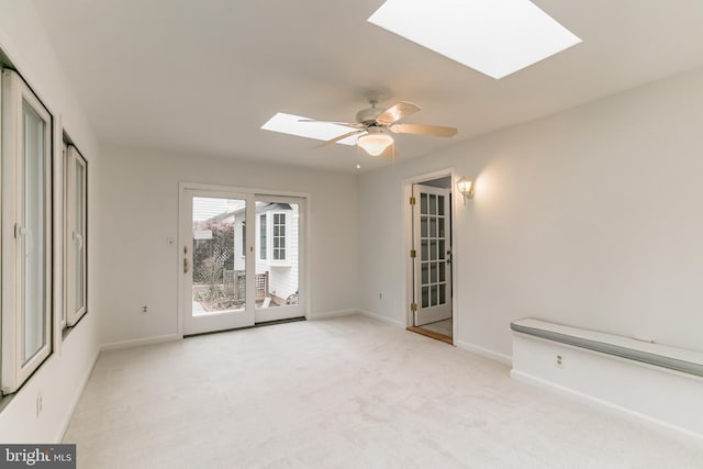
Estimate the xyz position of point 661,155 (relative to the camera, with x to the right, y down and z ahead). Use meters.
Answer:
(2.32, -0.59, 2.43)

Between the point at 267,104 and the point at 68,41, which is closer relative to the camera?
the point at 68,41

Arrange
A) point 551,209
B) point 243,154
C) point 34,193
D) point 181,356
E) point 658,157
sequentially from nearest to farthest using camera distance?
point 34,193
point 658,157
point 551,209
point 181,356
point 243,154

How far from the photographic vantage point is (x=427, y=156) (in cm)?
439

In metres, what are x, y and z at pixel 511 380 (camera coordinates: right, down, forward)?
(1.46, 1.34, 2.97)

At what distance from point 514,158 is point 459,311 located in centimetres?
185

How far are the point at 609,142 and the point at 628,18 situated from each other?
1.22 metres

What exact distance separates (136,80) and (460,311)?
3876 mm

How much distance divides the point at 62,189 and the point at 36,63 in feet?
3.07

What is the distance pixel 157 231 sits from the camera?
165 inches

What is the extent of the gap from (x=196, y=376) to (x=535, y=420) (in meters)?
2.90

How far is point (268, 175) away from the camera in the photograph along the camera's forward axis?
497 centimetres

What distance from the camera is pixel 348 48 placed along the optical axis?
2004mm

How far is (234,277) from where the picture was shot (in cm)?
473

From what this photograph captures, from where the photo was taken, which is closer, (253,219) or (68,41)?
(68,41)

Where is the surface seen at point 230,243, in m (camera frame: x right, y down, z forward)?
(-1.76, 0.13, 4.71)

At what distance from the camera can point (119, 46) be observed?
6.51 feet

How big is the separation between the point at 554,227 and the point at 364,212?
3077 mm

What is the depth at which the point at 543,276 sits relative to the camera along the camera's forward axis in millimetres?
3139

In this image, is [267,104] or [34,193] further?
[267,104]

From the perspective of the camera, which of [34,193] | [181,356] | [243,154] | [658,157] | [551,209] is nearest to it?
[34,193]

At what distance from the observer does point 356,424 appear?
2264 millimetres

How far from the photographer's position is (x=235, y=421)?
2.32 m
